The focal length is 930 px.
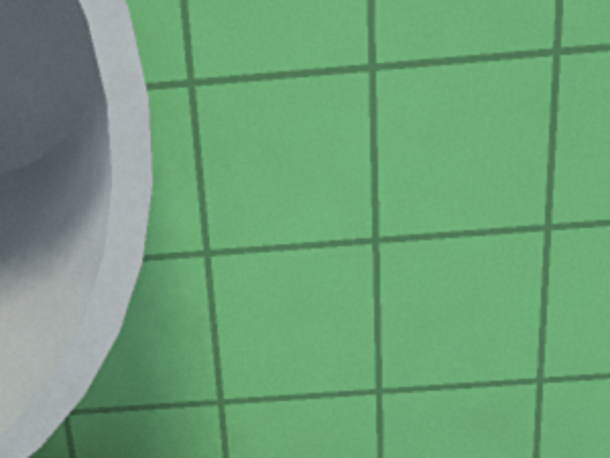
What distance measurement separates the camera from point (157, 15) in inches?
5.82

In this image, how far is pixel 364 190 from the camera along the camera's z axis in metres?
0.16

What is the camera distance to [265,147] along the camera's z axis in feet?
0.51

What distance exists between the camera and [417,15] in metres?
0.15

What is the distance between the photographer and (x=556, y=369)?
0.563ft

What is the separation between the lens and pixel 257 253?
16.1 cm

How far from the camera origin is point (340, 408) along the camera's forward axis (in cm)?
17.1

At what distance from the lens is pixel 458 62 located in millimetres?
154

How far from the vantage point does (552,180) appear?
0.16m
